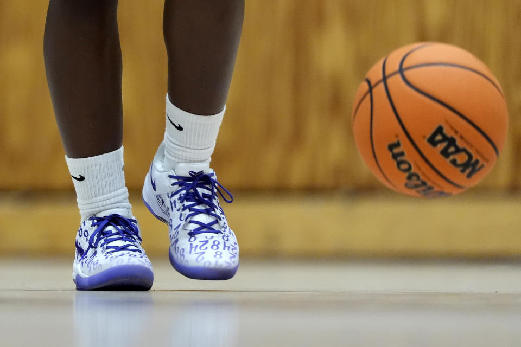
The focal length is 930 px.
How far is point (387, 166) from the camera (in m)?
1.508
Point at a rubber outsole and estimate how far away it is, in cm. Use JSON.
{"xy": [118, 279], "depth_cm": 126.9}
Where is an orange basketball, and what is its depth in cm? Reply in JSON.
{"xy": [430, 119], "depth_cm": 144.3}
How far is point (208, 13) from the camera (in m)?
1.294
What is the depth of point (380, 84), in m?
1.521
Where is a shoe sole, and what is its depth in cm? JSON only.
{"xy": [190, 269], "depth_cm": 130.2}
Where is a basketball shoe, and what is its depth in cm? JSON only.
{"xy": [192, 218], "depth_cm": 135.5}
